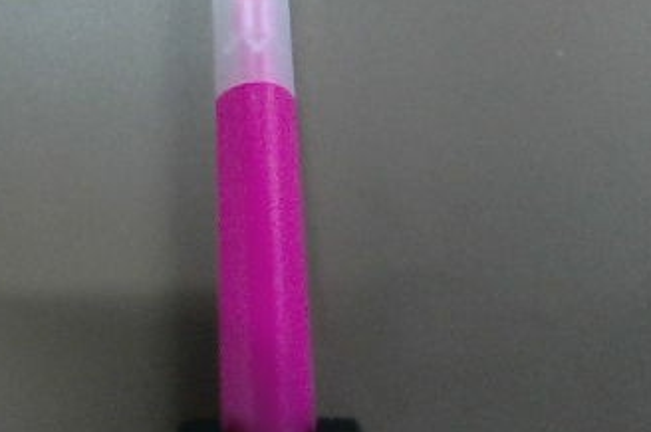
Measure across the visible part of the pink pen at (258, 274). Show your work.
Real span ≈ 1.5 cm
Edges: (218, 276), (305, 272)
Span in pixels = √((305 − 218)² + (276 − 272)²) = 87 px
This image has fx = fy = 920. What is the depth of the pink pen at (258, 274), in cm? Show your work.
Distance = focal length × real span ÷ span in pixels = 920 × 1.5 ÷ 87 = 15.9 cm
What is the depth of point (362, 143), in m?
0.180
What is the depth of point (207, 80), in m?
0.186
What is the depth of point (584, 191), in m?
0.175
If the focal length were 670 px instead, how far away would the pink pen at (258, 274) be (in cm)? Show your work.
Distance = focal length × real span ÷ span in pixels = 670 × 1.5 ÷ 87 = 11.6 cm
